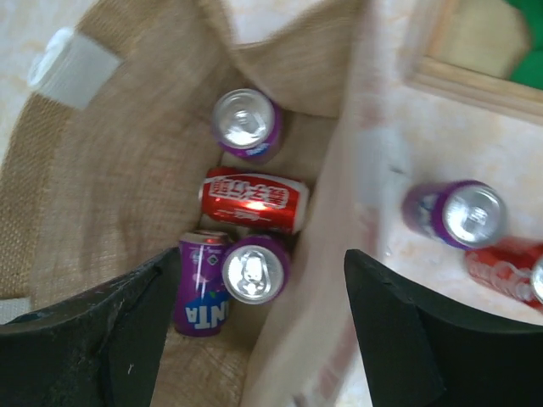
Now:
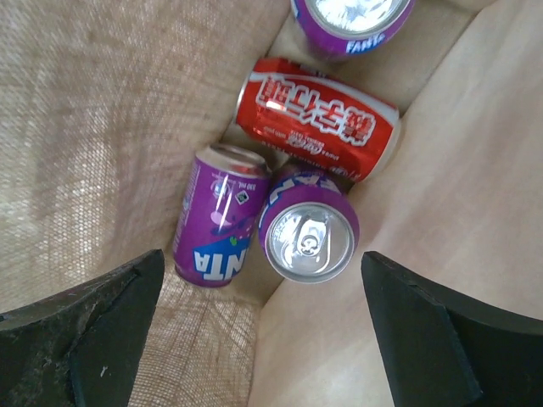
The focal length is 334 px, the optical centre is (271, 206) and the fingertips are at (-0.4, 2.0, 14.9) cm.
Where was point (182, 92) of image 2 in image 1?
[162, 197]
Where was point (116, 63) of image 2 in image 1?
[121, 185]
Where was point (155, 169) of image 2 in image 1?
[151, 249]
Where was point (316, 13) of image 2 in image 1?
[226, 140]
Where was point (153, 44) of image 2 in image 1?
[140, 173]
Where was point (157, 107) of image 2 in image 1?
[147, 207]
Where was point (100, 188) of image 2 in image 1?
[115, 256]
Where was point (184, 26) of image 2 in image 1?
[157, 160]
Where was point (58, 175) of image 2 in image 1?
[93, 246]
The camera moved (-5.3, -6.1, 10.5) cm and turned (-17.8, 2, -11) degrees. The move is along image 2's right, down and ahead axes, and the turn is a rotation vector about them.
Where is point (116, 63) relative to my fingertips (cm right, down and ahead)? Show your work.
In image 1: (121, 185)
Lens distortion: small, but the point shifts too little to triangulate reliably
Depth by eye: about 13.9 cm
Right of the camera = (x - centre x) * depth / focal length = (116 - 271) * 13.9 / 334 = -6.5 cm
Down from the camera = (y - centre y) * depth / focal length = (63 - 206) * 13.9 / 334 = -6.0 cm
Offset = (right, down, depth) - fingertips = (-6.5, -6.0, 13.9) - (-0.4, 2.0, 14.9) = (-6.1, -8.0, -1.0) cm
Between the fingers? no
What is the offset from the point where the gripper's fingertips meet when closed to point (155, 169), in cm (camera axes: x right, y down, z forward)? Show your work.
In image 1: (151, 249)
Lens distortion: small
Corrected for the turn = (151, 249) rotated by (17.8, -2, 11) degrees = (139, 119)
Shift in y = 119 - 169 = -50 px
Pixels from centre = 119 - 206 = -87 px
Depth = (focal length * move down - pixels from centre * move ahead) / shift = (334 * (-6.1) - (-87) * 10.5) / (-50) = (-2037.4 - (-913.5)) / (-50) = -1123.9 / (-50) = 22.5 cm
Right of the camera = (x - centre x) * depth / focal length = (155 - 271) * 22.5 / 334 = -7.8 cm
Down from the camera = (y - centre y) * depth / focal length = (169 - 206) * 22.5 / 334 = -2.5 cm
Offset = (right, down, depth) - fingertips = (-7.8, -2.5, 22.5) - (-0.4, 2.0, 14.9) = (-7.4, -4.5, 7.6) cm
Between the fingers? no
